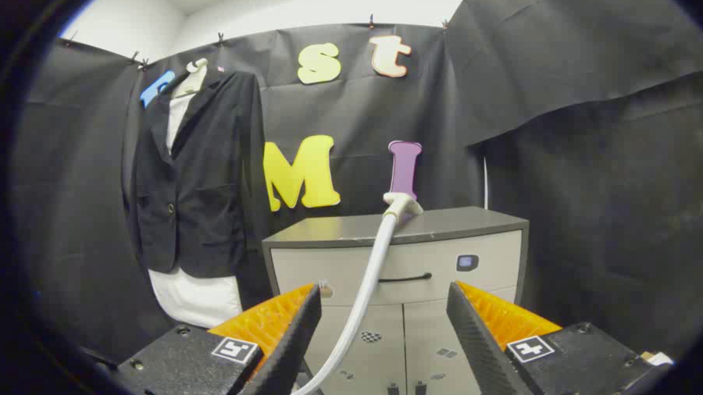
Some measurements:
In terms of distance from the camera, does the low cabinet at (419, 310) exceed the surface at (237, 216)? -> No
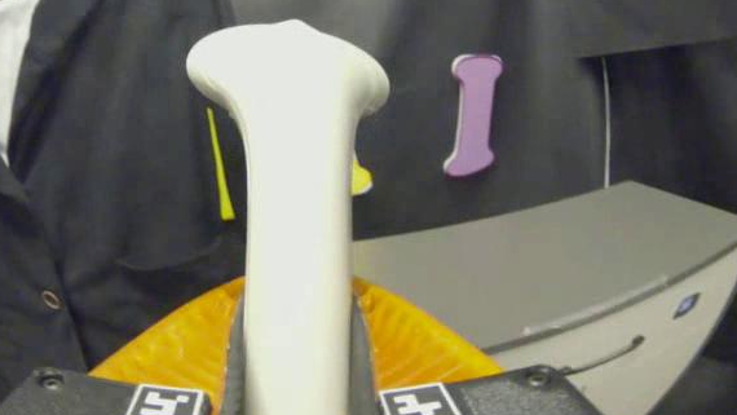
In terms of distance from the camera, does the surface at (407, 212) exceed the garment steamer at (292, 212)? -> Yes
